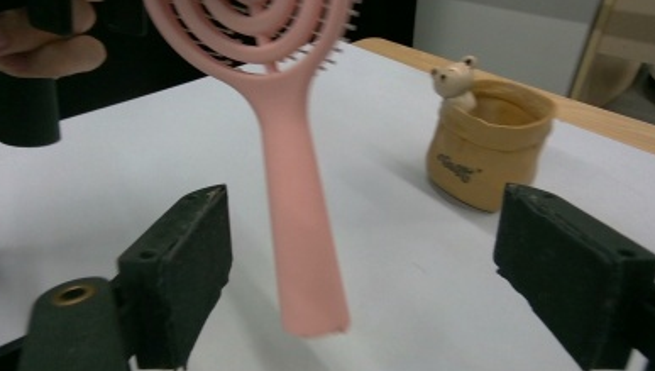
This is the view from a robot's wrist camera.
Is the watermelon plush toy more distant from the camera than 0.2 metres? No watermelon plush toy visible.
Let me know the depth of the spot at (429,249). 0.260 metres.
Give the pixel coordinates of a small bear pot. (486,144)
